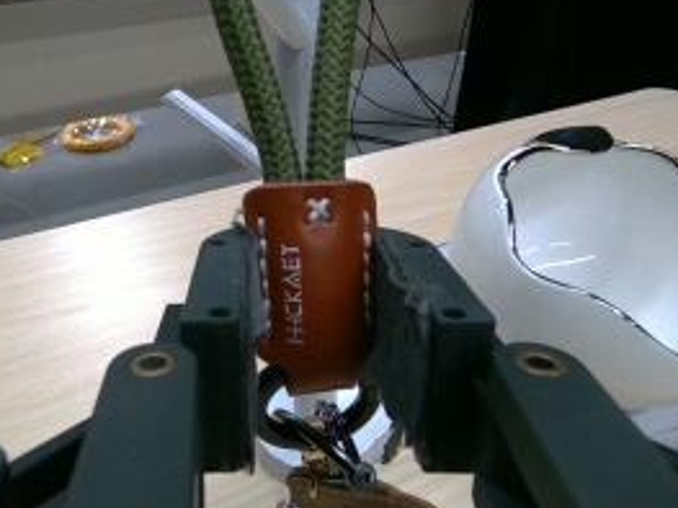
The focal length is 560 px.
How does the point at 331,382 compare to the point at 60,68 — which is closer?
the point at 331,382

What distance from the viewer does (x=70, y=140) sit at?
196.1 centimetres

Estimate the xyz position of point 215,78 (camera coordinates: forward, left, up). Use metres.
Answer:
(1.454, 0.332, 0.469)

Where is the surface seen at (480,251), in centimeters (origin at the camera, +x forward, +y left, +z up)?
(24.6, -5.9, 0.1)

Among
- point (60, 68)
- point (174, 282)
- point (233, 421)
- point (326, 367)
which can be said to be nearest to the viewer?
point (233, 421)

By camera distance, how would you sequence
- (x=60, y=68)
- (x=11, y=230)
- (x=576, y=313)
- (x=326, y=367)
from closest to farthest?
1. (x=326, y=367)
2. (x=576, y=313)
3. (x=60, y=68)
4. (x=11, y=230)

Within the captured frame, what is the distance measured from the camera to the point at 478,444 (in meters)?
0.081

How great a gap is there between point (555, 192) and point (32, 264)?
0.339 meters

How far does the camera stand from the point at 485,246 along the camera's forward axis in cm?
24.4

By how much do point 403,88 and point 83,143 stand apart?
1.168 meters

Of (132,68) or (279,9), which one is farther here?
(132,68)

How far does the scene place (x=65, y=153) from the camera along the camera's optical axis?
76.91 inches

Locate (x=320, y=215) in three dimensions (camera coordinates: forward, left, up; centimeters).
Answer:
(9.7, 0.3, 0.7)

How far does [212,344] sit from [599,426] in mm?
46

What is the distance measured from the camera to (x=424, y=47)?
5.907 ft

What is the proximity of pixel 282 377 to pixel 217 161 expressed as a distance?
192.2 cm

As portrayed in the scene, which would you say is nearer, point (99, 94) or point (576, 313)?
point (576, 313)

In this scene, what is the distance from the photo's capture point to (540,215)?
0.316m

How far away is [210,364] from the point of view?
0.075 metres

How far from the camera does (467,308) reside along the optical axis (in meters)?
0.080

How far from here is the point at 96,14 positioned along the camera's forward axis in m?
1.224

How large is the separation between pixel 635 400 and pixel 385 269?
0.186 metres
